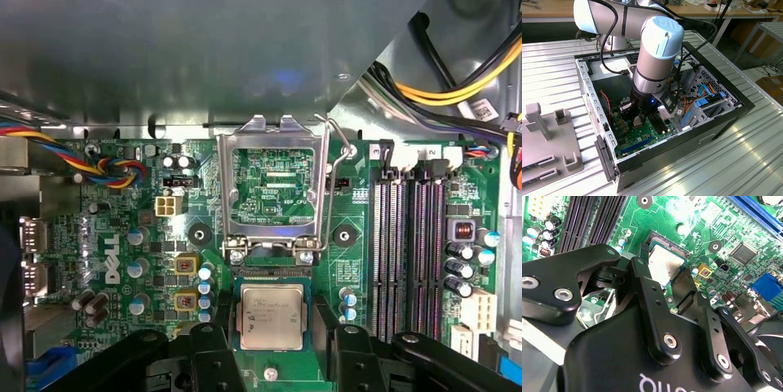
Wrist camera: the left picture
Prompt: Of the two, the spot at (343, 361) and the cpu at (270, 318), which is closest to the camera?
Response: spot at (343, 361)

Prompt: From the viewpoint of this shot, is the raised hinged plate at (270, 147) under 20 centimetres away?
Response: yes

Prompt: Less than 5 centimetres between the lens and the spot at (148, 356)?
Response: no

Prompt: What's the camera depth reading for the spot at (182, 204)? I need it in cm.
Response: 16.7

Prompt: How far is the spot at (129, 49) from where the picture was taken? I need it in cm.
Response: 7.9

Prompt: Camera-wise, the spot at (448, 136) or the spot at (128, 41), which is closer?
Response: spot at (128, 41)

